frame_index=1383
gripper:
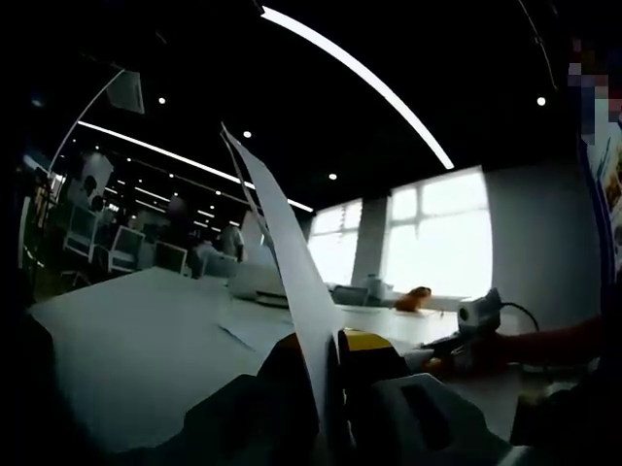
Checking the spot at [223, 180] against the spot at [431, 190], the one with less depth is the spot at [431, 190].
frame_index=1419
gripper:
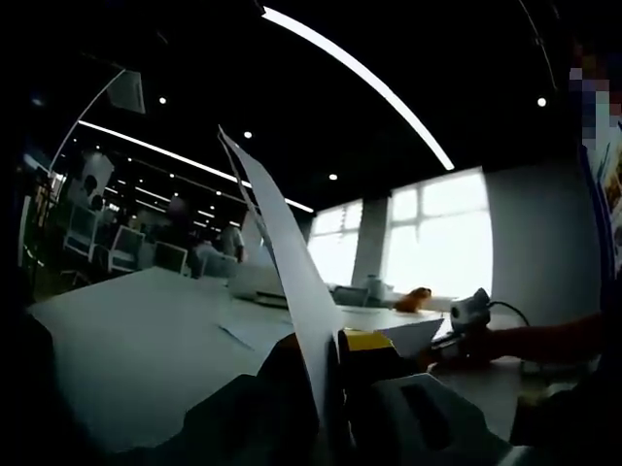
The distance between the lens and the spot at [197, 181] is 14.7 feet.
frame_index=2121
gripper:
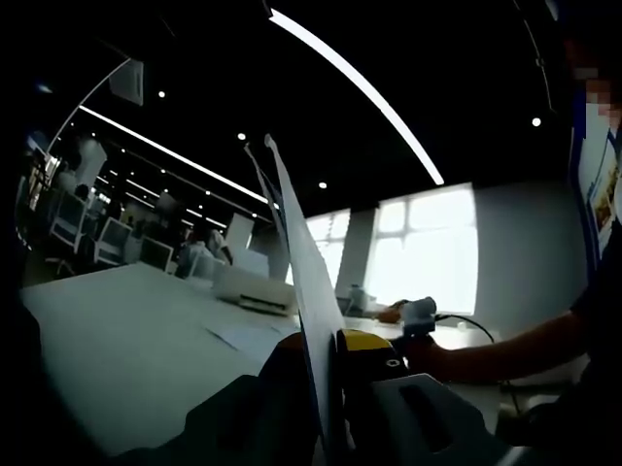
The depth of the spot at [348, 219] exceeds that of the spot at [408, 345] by 12.2 feet.
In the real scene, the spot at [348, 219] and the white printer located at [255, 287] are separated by 10.9 feet, point to point.
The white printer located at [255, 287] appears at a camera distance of 2.7 feet.
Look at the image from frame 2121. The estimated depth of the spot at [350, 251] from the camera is 11.9 feet.
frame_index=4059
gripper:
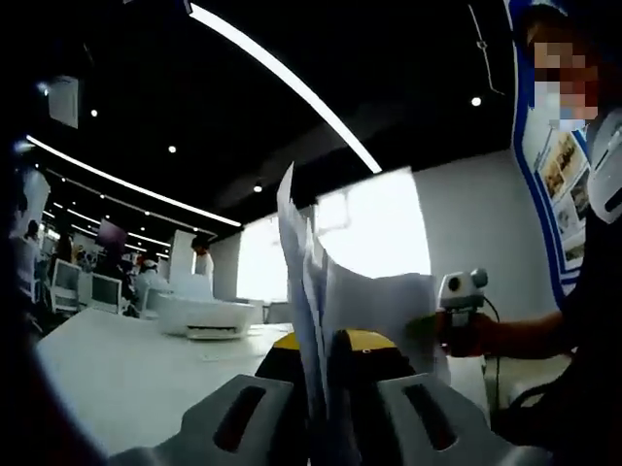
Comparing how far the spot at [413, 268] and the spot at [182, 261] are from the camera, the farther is the spot at [182, 261].
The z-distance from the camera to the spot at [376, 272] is 8.6 feet.
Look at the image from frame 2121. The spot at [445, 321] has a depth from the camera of 6.4 feet.
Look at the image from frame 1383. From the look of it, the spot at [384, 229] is 10.9 feet from the camera.
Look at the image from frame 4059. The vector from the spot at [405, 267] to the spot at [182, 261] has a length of 17.6 feet.
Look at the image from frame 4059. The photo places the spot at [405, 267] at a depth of 7.8 feet.
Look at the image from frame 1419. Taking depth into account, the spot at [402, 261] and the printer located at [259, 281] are 8.1 feet apart.
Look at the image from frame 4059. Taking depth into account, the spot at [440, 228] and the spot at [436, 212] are 0.7 feet apart.
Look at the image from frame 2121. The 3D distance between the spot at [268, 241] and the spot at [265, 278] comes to 17.7 feet.
